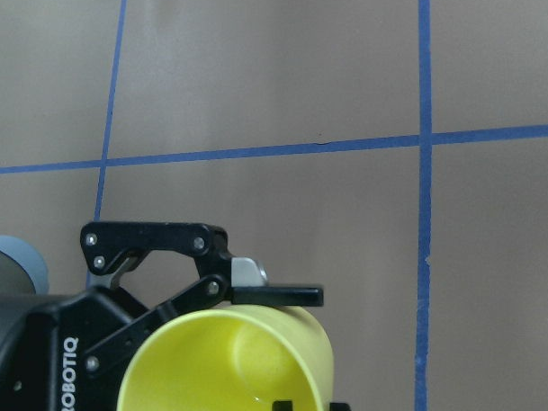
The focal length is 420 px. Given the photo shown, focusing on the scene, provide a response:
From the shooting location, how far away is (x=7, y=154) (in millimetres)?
646

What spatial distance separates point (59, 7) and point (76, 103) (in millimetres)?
180

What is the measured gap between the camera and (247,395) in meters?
0.215

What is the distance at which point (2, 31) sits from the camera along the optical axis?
0.706 meters

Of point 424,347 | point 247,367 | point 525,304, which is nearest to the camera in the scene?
point 247,367

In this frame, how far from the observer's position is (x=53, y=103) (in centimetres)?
61.1

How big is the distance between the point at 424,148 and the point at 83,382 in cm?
30.8

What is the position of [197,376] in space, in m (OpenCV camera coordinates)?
(-0.037, 0.082, 0.199)

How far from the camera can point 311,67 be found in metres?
0.424

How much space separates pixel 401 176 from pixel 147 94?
33.7cm

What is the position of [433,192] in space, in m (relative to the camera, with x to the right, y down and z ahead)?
(0.136, -0.011, 0.354)

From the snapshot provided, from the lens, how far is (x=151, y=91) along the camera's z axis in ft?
1.717

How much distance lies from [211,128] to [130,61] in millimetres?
175

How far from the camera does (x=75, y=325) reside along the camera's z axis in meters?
0.180

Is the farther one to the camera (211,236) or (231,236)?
(231,236)

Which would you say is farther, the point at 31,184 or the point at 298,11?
the point at 31,184

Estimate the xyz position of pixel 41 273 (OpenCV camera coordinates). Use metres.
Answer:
(-0.193, 0.057, 0.345)

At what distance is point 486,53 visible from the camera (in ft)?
1.148

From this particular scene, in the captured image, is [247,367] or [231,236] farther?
[231,236]

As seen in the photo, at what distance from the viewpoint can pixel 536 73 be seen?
0.331 m

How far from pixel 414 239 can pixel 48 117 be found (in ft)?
1.795

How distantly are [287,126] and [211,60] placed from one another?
0.449 ft

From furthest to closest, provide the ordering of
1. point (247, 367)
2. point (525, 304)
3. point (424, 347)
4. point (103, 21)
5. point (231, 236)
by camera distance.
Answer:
point (103, 21)
point (231, 236)
point (424, 347)
point (525, 304)
point (247, 367)
